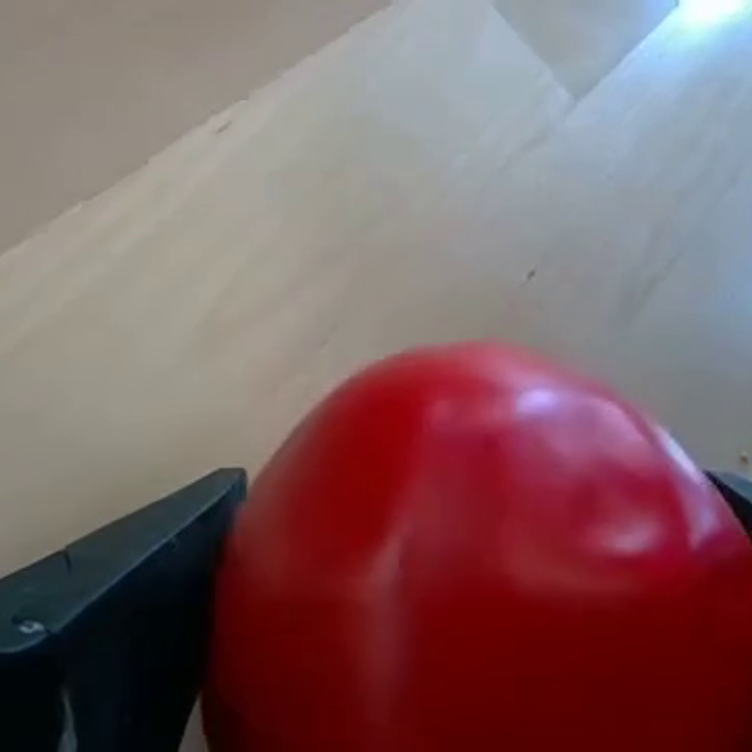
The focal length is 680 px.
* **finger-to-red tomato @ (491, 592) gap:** 42 millimeters
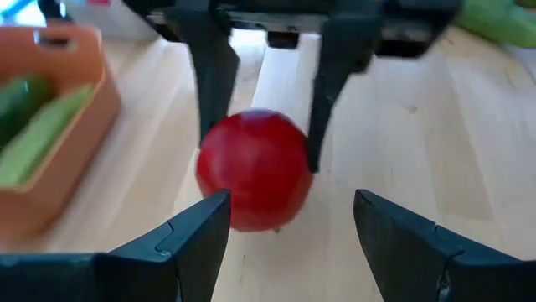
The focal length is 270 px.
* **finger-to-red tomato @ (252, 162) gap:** 36 millimeters
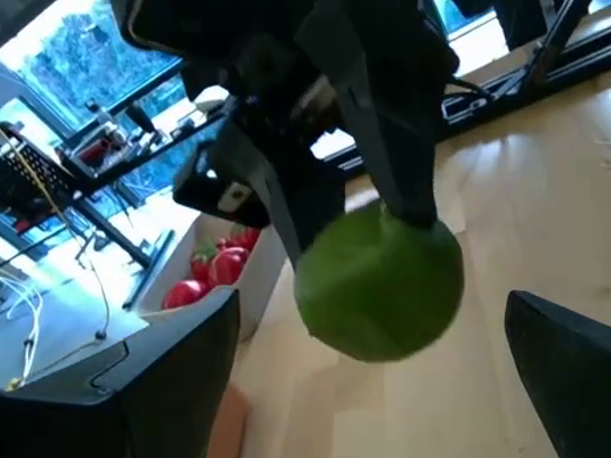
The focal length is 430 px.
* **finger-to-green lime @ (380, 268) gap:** 10 millimeters
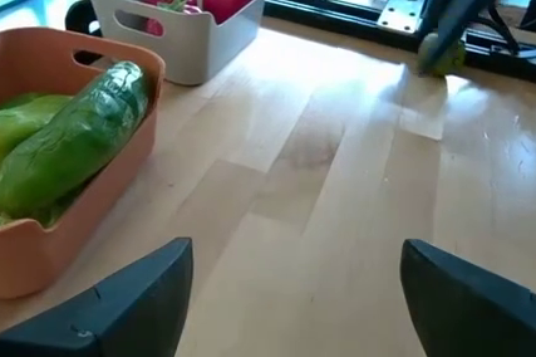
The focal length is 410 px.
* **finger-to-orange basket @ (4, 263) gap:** 180 millimeters
